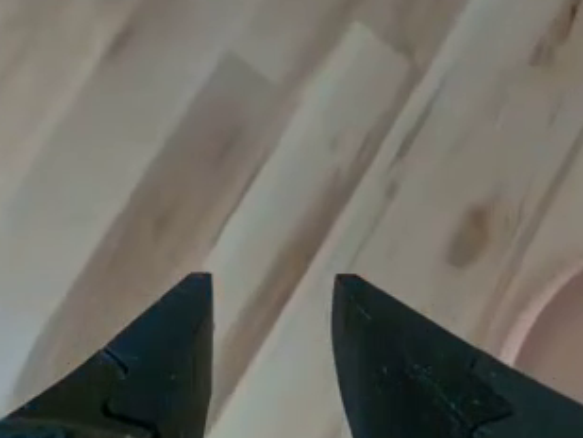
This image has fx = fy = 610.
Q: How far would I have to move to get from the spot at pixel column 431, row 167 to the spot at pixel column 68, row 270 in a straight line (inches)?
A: 7.1 inches
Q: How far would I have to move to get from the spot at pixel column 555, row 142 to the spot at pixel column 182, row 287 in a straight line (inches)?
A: 11.3 inches
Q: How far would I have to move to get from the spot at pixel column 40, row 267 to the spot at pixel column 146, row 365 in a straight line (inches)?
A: 8.2 inches
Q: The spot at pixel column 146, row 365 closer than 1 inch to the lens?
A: no
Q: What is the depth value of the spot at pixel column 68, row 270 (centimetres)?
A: 25.8 centimetres
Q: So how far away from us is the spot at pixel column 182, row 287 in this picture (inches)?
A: 3.7 inches
